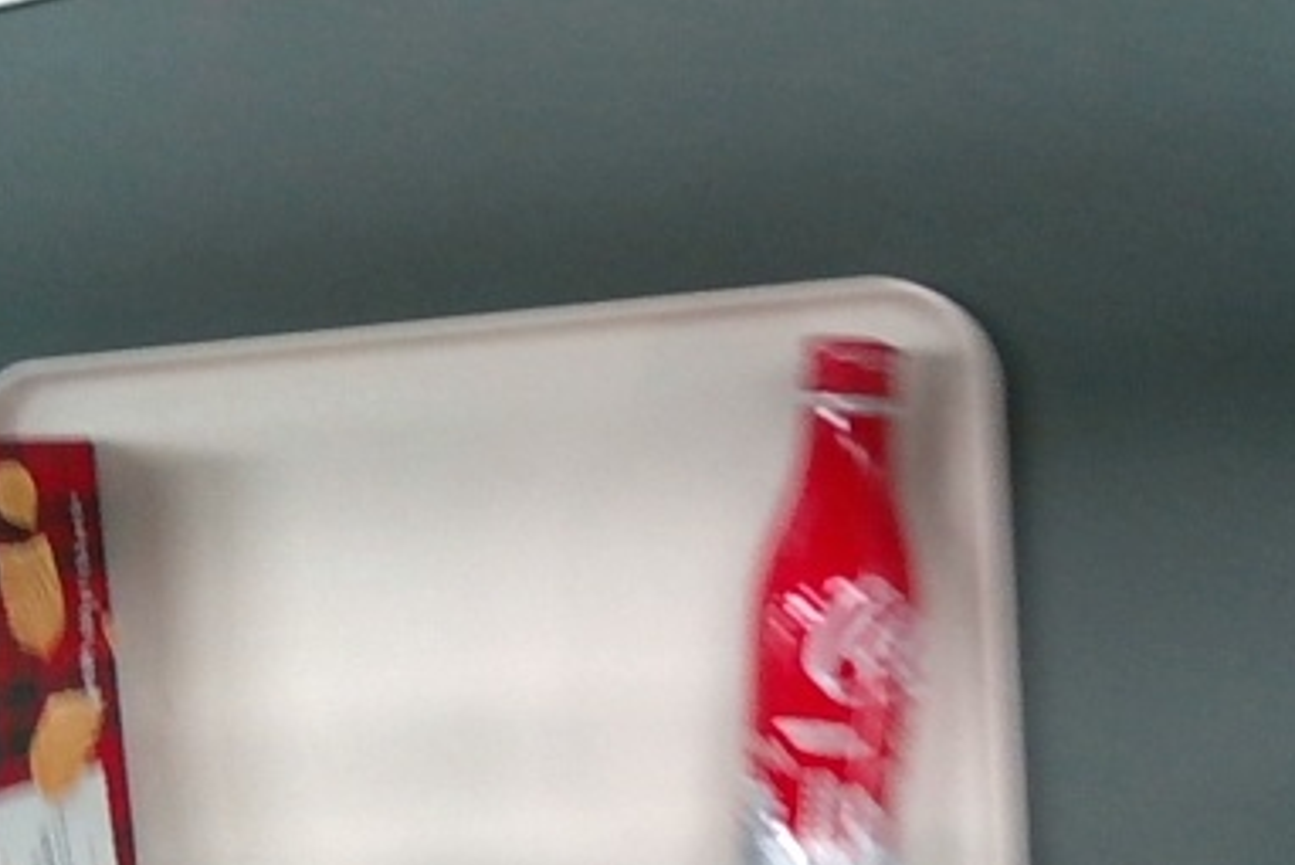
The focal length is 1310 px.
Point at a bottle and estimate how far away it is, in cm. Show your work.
Location: (835, 588)
Endpoints: (755, 647), (918, 658)
Span in pixels = sqrt((918 - 755)^2 + (658 - 647)^2) = 163 px
Physical span ≈ 5.0 cm
Depth = focal length * physical span / span in pixels = 1310 * 5.0 / 163 = 40.2 cm
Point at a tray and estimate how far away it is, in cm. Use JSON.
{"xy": [428, 561], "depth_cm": 47.1}
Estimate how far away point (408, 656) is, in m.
0.474
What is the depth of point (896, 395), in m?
0.413
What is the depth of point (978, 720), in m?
0.422
